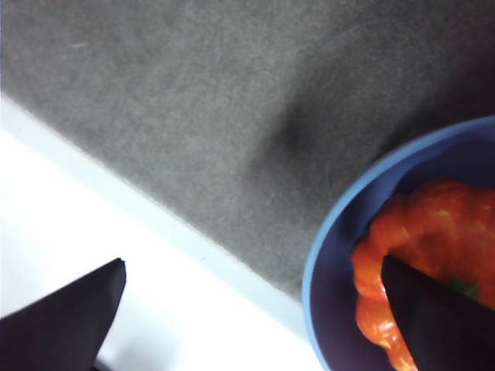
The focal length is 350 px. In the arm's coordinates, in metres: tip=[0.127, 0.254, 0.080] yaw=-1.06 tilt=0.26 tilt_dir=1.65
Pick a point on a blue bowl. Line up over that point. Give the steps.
Blue bowl: at (458, 151)
Going straight down, the gripper lands at: (283, 212)
Gap right in the image ~ 0.074 m
Gap up in the image ~ 0.038 m
Image right, in the arm's axes = (cos(yaw), sin(yaw)) = (cos(-1.06), sin(-1.06)) = (0.489, -0.872)
Image up, in the arm's axes = (-sin(yaw), cos(yaw)) = (0.872, 0.489)
Move = gap right * image right + gap up * image up = 0.074 * (0.489, -0.872) + 0.038 * (0.872, 0.489) = (0.069, -0.046) m
Target = tip + move = (0.127, 0.254) + (0.069, -0.046) = (0.196, 0.208) m
Length of the move = sqrt(0.069**2 + (-0.046)**2) = 0.083 m
Lined up to begin with (within 0.02 m)? 0.083 >= 0.02, so no
